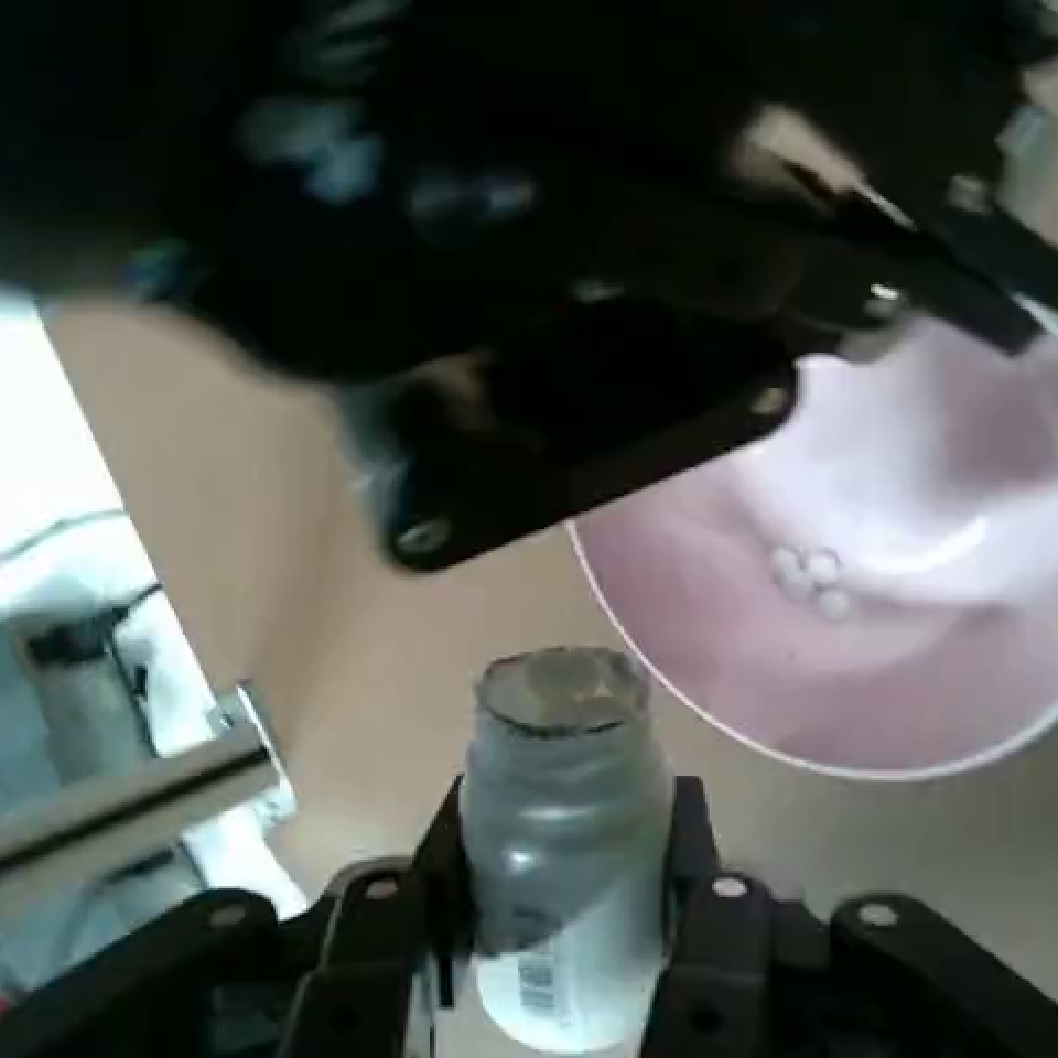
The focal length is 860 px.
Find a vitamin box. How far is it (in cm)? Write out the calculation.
Pixel: (556, 851)
Edges: (466, 850), (666, 850)
Apparent size = 666 - 466 = 200 px
Actual size: about 2.9 cm
Distance from the camera = focal length * actual size / apparent size = 860 * 2.9 / 200 = 12.5 cm
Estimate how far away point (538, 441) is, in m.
0.108
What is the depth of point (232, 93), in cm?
6.9
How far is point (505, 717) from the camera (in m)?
0.119
